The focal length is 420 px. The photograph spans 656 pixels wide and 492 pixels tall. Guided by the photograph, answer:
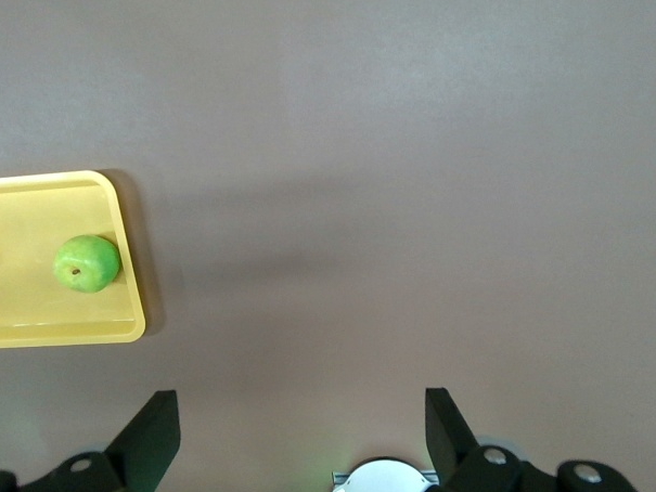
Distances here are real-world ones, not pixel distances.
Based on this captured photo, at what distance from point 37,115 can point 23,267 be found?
0.774 ft

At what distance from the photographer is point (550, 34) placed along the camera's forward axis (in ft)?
1.66

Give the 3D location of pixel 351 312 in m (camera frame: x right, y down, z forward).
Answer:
(0.036, 0.100, 0.633)

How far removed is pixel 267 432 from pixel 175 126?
512mm

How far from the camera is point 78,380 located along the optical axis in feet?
2.33

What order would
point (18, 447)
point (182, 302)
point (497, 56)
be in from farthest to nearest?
point (18, 447) > point (182, 302) > point (497, 56)

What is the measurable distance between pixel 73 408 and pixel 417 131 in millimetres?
732

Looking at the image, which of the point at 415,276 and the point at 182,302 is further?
the point at 182,302

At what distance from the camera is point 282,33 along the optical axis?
0.53 metres

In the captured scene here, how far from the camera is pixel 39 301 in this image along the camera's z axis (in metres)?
0.67

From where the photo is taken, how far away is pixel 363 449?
2.314 feet

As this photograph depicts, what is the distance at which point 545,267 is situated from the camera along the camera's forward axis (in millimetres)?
590

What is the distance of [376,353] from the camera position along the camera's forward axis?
25.59 inches

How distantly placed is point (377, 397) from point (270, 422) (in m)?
0.19

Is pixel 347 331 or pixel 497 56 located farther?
pixel 347 331

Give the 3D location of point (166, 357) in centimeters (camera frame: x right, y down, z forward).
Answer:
(-26.3, 18.1, 68.1)

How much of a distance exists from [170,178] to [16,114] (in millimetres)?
232

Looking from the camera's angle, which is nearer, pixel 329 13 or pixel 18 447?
pixel 329 13

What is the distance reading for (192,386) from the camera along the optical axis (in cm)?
69.5

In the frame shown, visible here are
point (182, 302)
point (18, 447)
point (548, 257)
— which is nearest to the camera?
point (548, 257)

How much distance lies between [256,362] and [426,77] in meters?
0.49

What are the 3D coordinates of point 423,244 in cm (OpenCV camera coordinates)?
(13.5, -0.2, 59.4)

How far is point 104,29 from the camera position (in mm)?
545
